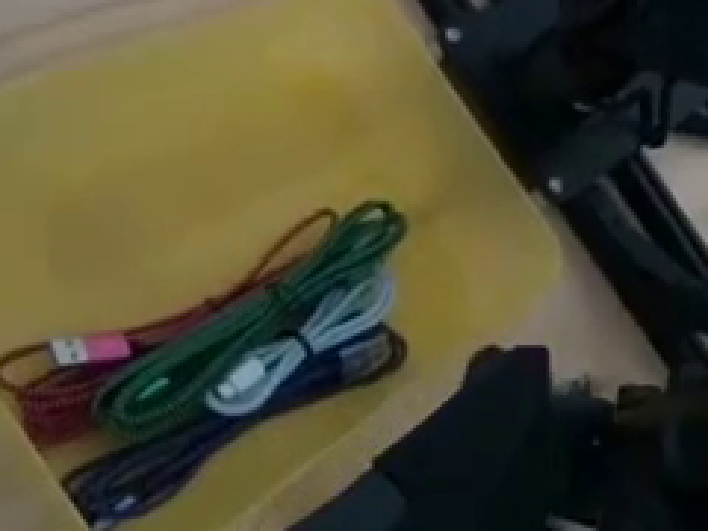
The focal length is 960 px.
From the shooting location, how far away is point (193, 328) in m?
0.44

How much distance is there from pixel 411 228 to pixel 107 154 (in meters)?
0.15

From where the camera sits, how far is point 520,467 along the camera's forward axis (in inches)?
3.13

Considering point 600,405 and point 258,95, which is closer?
point 600,405

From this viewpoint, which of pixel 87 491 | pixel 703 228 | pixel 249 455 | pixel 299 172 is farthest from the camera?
pixel 703 228

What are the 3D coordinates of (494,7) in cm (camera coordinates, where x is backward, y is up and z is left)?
(-57.2, 15.7, -8.5)

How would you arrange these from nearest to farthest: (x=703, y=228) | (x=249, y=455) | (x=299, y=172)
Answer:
(x=249, y=455), (x=299, y=172), (x=703, y=228)

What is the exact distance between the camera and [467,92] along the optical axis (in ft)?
1.86

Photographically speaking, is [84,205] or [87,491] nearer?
[87,491]

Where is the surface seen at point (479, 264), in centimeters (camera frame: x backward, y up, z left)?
(-53.8, 0.1, -7.1)

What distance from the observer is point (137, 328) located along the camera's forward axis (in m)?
0.45

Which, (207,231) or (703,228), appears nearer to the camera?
(207,231)

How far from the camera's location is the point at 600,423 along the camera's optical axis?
0.42 metres

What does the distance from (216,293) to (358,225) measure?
0.245ft

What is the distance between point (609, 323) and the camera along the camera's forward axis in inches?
22.11

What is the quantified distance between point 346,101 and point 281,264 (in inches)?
4.23

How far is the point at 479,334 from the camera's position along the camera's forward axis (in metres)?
0.52

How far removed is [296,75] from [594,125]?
17.4 cm

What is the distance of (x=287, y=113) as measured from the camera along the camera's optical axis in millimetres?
520

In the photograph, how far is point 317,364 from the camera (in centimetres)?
46.3

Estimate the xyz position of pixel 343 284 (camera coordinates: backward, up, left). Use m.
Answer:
(-0.476, -0.009, 0.003)

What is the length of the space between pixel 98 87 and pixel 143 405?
0.517ft

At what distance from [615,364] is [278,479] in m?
0.21
